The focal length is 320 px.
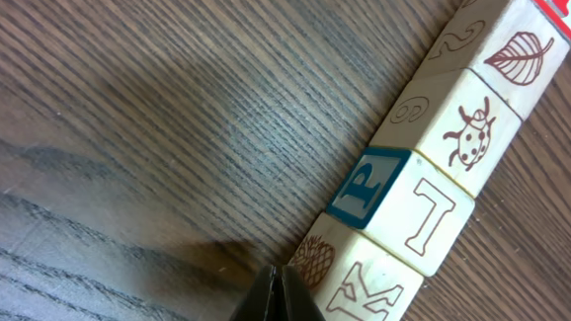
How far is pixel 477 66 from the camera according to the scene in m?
0.10

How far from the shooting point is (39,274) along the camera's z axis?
97 millimetres

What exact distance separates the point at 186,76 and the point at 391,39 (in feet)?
0.26

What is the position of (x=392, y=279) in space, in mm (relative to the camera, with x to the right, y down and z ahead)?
(32, 36, 96)

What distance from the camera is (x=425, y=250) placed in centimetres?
9.9

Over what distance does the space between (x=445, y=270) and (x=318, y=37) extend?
11.1 cm

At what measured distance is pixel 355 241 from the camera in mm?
93

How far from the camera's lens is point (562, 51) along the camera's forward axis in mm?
108

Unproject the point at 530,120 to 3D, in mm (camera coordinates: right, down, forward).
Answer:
(110, -18, 146)

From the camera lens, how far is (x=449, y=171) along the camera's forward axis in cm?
9.9

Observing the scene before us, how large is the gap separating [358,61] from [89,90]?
92 millimetres

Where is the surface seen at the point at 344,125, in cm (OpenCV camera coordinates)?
(2.2, -1.3, 12.1)

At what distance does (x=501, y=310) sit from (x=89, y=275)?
0.17m

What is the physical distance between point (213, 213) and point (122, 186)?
0.03 m

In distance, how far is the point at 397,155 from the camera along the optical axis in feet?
0.33

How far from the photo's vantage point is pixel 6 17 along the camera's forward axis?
0.297ft

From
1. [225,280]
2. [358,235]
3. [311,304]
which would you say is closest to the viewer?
[311,304]

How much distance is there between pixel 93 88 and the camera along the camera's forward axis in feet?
0.32

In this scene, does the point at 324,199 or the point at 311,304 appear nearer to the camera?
the point at 311,304

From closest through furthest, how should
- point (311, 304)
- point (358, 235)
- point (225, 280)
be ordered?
point (311, 304)
point (358, 235)
point (225, 280)

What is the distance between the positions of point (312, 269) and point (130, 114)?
76 mm

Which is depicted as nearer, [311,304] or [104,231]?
[311,304]
